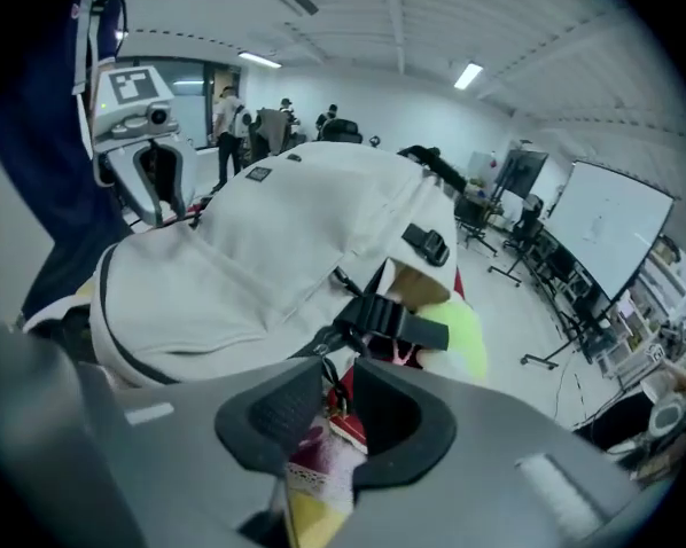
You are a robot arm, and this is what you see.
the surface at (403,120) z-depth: 2699 mm
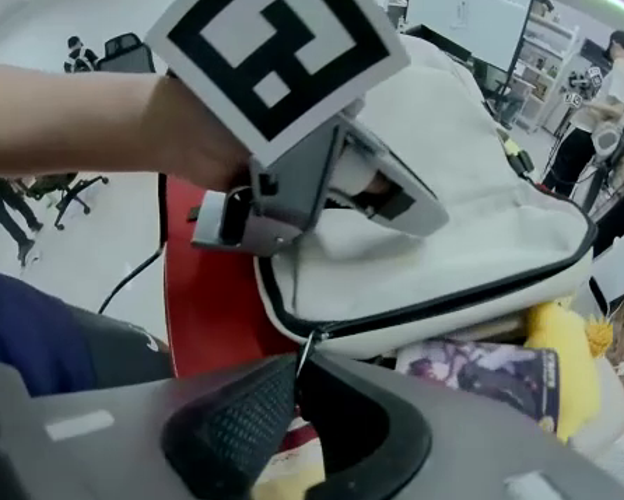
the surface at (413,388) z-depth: 65 mm
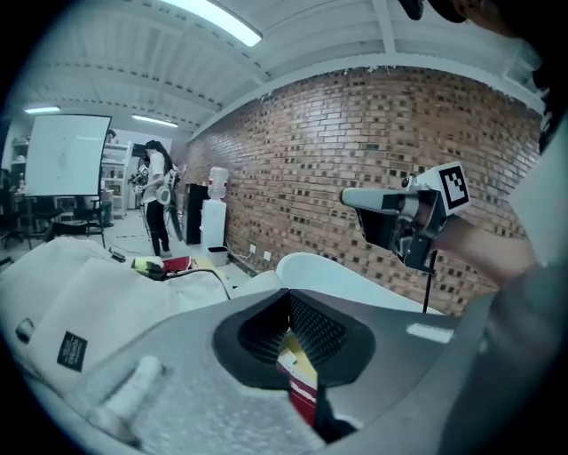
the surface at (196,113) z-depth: 2368 mm
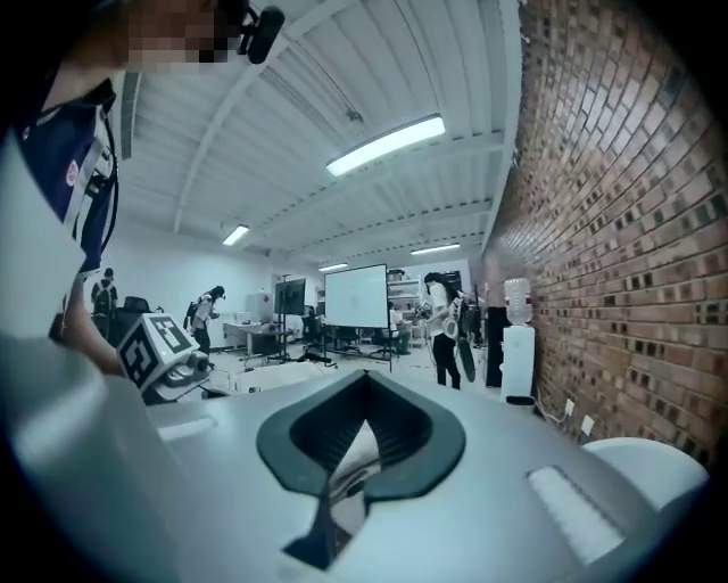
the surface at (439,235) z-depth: 3987 mm
